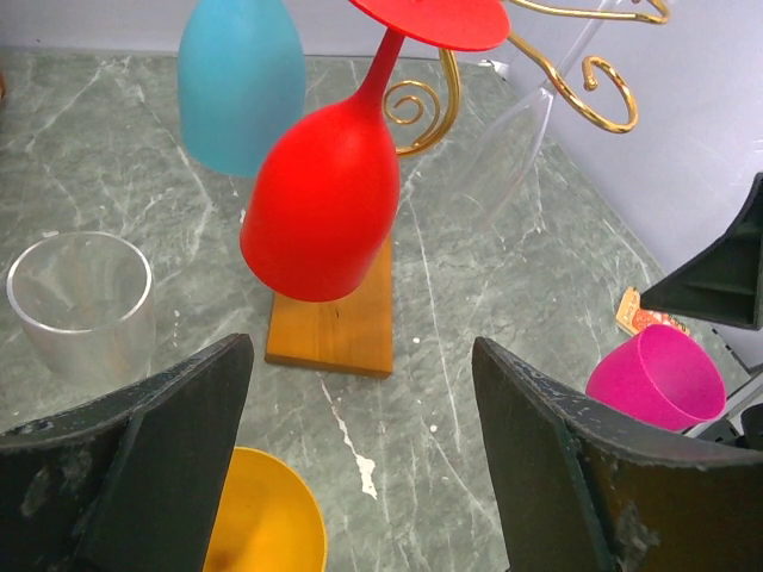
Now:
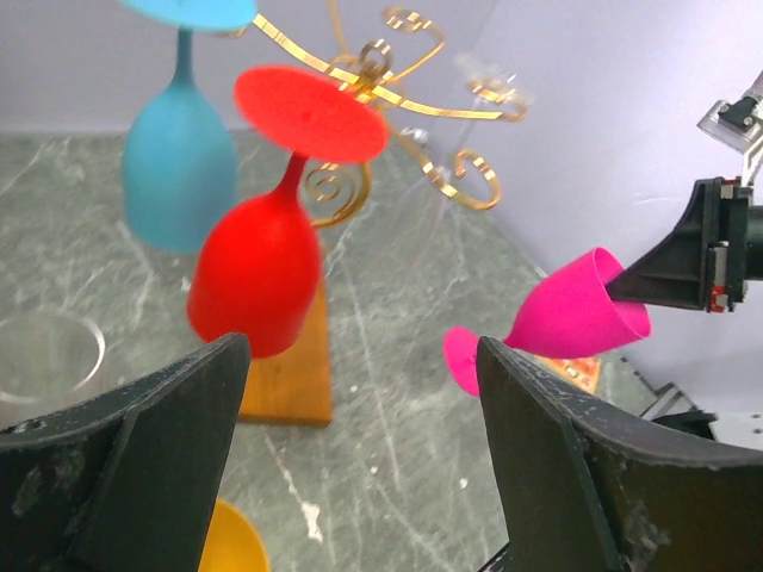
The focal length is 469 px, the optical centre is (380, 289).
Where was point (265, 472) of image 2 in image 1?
[320, 420]
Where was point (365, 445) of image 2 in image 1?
[425, 401]
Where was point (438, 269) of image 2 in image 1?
[513, 217]
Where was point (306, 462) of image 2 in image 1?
[363, 414]
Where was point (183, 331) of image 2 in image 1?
[241, 266]
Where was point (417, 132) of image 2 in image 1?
[497, 66]
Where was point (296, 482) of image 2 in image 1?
[351, 433]
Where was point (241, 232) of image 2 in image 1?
[311, 151]
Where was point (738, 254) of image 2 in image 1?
out of view
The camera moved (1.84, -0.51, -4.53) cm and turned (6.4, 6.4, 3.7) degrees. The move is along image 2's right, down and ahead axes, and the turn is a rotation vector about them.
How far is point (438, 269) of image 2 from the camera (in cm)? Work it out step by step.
In image 1: (513, 217)
Lens distortion: small
Corrected for the turn = (513, 217) rotated by (-6.4, -6.4, -3.7) degrees = (454, 265)
Disparity in x = 454 - 438 = 16 px
Pixels from centre = 454 - 380 = 74 px
Depth = (focal length · move right - pixels from centre · move ahead) / disparity = (469 · 1.84 - 74 · (-4.53)) / 16 = (862.96 - (-335.22)) / 16 = 1198.18 / 16 = 74.9 cm
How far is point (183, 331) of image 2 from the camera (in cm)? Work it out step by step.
In image 1: (241, 266)
Lens distortion: small
Corrected for the turn = (241, 266) rotated by (-6.4, -6.4, -3.7) degrees = (182, 330)
Disparity in x = 182 - 183 = -1 px, too small to triangulate
Depth ≈ 50.0 cm
